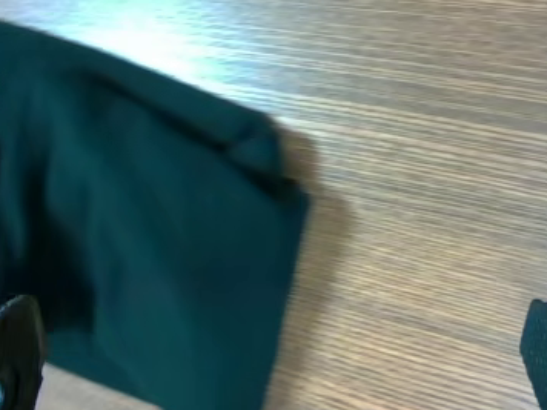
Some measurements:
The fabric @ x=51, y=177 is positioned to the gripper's left.
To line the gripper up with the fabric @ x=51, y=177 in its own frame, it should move 13.2 cm left and 5.9 cm down.
